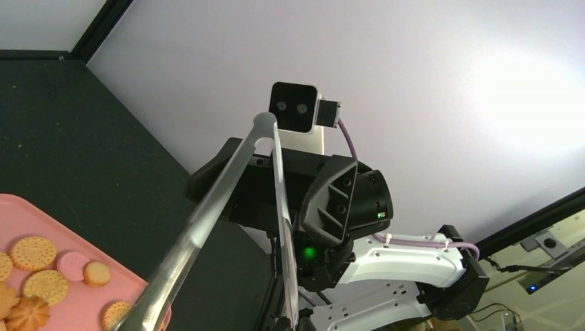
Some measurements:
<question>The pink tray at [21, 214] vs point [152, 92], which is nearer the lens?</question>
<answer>pink tray at [21, 214]</answer>
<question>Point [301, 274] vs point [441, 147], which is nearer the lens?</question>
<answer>point [301, 274]</answer>
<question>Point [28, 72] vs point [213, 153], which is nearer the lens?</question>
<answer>point [28, 72]</answer>
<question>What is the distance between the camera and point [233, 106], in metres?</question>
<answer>0.742</answer>
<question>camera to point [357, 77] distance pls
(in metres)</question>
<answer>0.683</answer>
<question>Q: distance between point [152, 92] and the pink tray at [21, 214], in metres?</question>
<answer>0.430</answer>
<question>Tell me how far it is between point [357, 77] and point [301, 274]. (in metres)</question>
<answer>0.481</answer>
